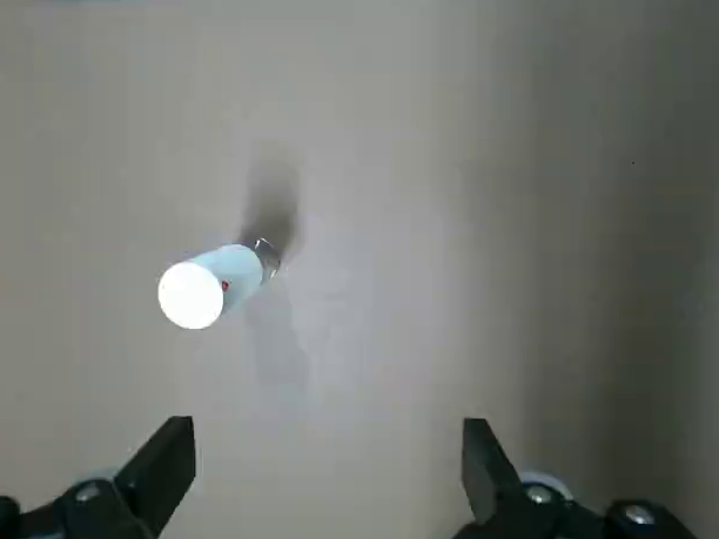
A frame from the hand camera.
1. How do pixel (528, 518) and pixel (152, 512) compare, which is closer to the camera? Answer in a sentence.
In this photo, of pixel (528, 518) and pixel (152, 512), the one closer to the camera is pixel (528, 518).
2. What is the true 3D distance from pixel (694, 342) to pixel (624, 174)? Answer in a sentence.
As the crow flies, pixel (694, 342) to pixel (624, 174) is 0.217 metres.
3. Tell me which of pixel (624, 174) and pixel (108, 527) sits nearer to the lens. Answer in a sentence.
Checking pixel (624, 174) against pixel (108, 527), the one with less depth is pixel (108, 527).
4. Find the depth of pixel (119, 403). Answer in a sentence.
From the lens, pixel (119, 403) is about 0.622 metres away.
